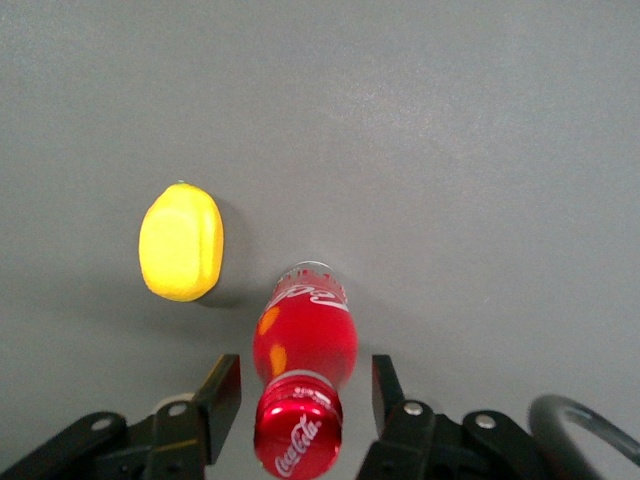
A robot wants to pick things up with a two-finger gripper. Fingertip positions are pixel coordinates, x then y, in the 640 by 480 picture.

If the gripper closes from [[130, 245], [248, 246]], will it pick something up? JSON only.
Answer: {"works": true}

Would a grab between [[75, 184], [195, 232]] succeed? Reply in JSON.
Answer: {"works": false, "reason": "finger_hits_object"}

